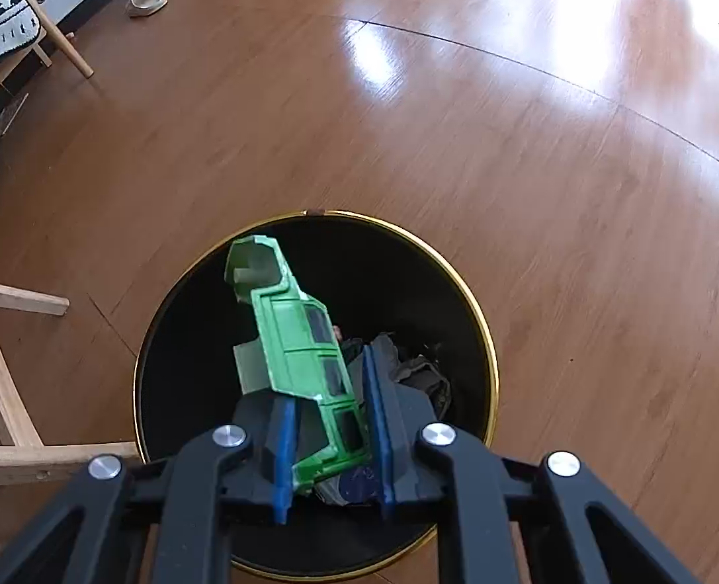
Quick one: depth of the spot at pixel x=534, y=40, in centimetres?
The camera is 65.0 cm from the spot at pixel x=534, y=40.
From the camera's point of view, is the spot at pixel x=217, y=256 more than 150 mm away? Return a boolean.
true
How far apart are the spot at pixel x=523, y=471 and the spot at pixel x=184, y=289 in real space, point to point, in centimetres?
~26.6 cm
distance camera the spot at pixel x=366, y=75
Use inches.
27.0 in from the camera.
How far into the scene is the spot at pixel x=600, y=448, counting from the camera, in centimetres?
Estimated at 39.9 cm.
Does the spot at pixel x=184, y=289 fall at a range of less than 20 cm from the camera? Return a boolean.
false
